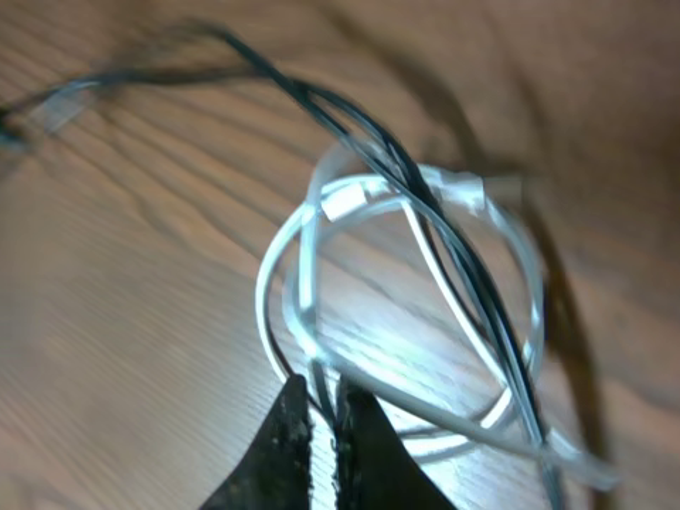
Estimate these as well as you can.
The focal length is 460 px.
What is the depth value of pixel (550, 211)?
154 mm
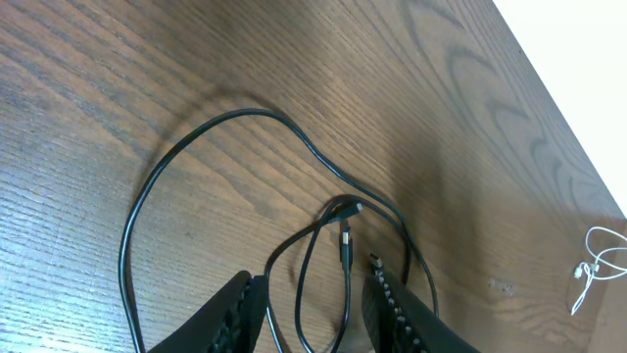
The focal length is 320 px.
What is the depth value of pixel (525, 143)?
475 mm
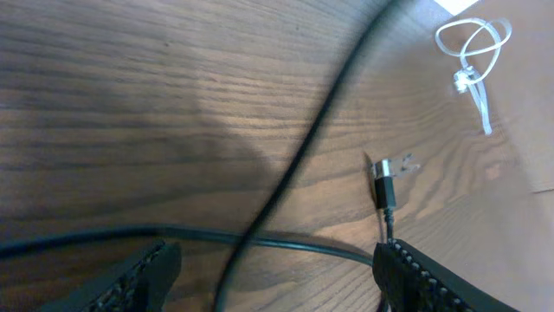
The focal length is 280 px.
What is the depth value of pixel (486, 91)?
590 mm
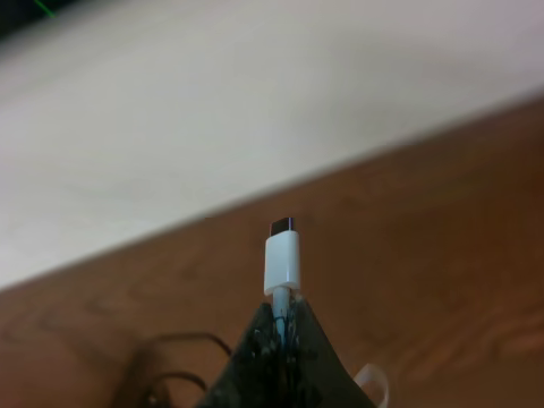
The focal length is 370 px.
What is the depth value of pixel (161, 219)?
678 mm
